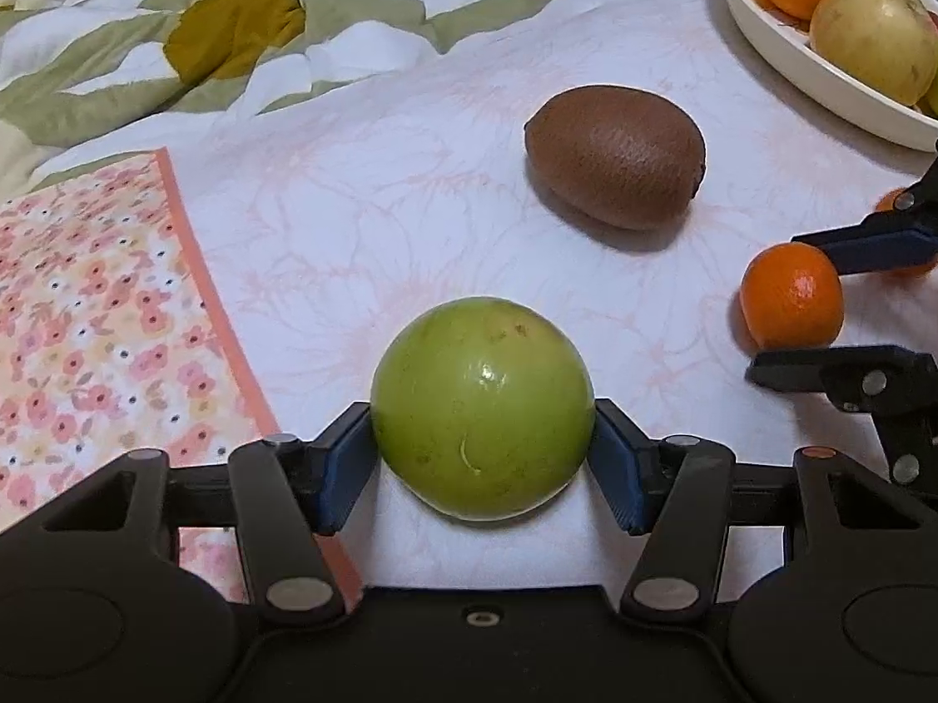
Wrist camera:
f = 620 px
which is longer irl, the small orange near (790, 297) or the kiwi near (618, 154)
The kiwi
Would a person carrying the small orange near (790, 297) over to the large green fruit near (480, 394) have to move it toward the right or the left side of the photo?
Left
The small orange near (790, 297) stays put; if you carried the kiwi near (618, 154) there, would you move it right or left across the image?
Right
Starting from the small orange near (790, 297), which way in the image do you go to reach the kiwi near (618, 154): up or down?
Up
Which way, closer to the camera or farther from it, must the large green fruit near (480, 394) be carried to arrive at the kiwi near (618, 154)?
Farther
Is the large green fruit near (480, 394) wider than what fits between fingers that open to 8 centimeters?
No
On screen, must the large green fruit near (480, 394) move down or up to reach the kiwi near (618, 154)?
Up
